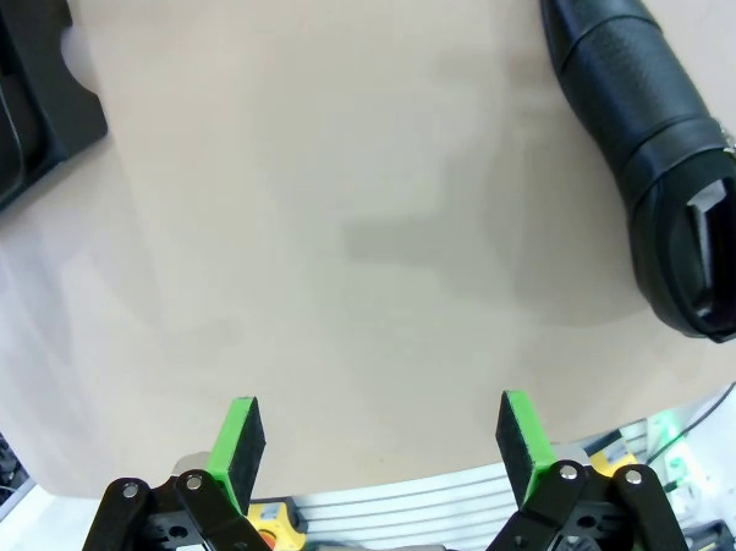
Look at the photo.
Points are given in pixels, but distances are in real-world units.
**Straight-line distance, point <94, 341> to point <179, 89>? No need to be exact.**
10 inches

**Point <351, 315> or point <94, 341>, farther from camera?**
point <94, 341>

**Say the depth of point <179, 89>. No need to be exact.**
12 inches

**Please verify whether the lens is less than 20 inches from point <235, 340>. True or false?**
true

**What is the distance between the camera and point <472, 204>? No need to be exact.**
12 inches

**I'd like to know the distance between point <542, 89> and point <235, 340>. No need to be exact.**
12 inches

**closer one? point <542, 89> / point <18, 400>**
point <542, 89>

